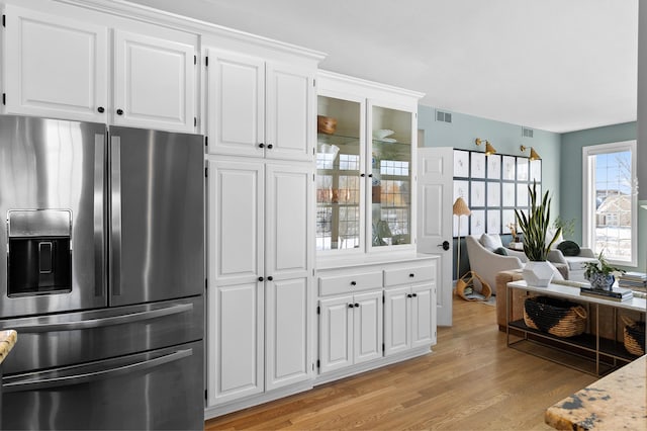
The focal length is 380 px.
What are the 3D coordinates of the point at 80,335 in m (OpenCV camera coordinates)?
(-1.17, 0.58, 1.83)

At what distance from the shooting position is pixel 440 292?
4281 millimetres

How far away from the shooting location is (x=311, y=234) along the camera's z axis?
270 cm

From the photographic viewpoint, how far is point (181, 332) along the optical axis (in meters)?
2.11

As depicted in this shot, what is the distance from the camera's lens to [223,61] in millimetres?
2346

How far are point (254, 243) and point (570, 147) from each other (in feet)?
24.7

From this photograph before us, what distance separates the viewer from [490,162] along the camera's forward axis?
648cm

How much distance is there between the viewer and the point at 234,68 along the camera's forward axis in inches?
93.7

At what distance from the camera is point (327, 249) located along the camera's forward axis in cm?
302

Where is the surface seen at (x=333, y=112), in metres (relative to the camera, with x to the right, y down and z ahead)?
(0.08, -0.83, 3.05)

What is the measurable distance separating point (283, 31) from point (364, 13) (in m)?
0.71

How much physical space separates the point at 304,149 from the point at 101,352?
170 centimetres

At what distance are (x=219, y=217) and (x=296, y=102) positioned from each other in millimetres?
961

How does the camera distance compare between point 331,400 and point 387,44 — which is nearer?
point 331,400

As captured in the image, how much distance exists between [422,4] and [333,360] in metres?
2.69

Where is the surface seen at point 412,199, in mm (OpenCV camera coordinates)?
(844, -148, 3574)

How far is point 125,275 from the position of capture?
1.94 metres

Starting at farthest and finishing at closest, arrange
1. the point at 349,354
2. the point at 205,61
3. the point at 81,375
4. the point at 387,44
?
the point at 387,44 > the point at 349,354 > the point at 205,61 > the point at 81,375

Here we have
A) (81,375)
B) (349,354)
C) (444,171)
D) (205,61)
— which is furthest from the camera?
(444,171)

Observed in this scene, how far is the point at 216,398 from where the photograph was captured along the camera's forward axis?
2.32 m

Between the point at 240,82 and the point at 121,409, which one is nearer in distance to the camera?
the point at 121,409

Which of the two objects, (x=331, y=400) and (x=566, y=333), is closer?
(x=331, y=400)

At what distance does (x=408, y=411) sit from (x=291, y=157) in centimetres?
186
